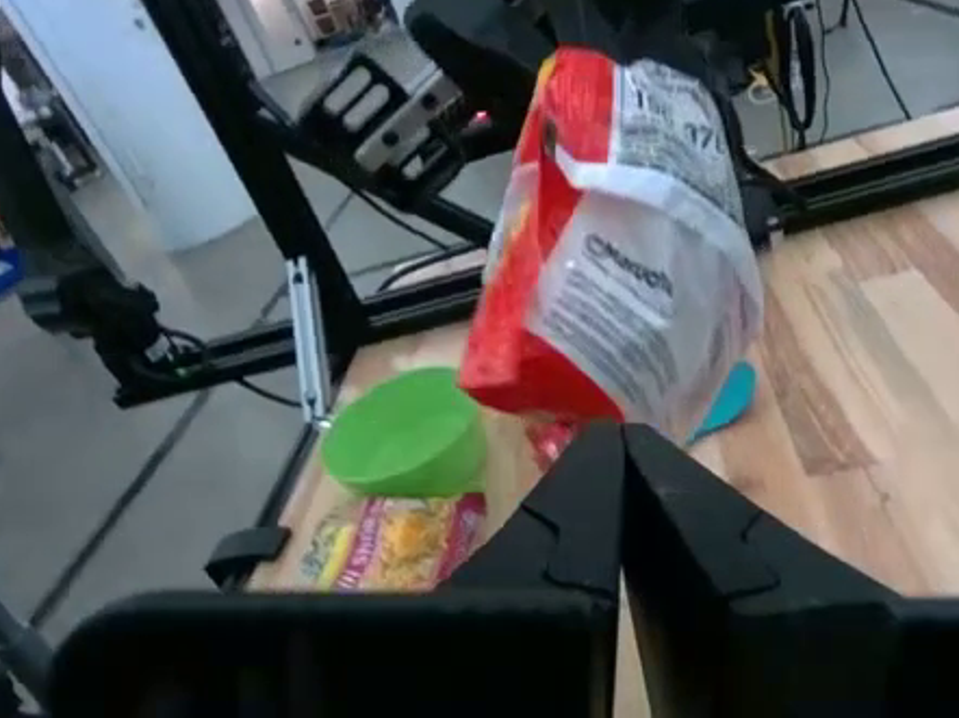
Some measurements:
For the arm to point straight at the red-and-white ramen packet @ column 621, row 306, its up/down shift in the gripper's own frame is 11 mm up.
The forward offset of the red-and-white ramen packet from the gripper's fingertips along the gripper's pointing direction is 36 mm.
